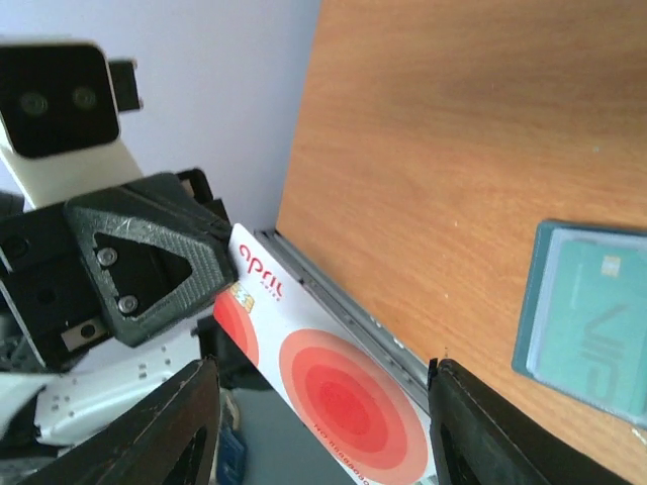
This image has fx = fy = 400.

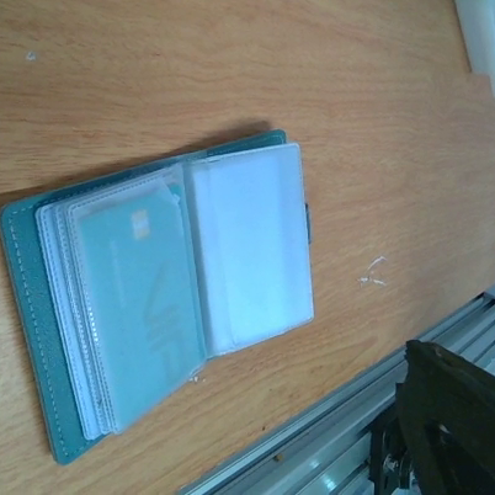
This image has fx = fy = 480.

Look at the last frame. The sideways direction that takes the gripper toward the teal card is left.
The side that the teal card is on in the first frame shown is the right.
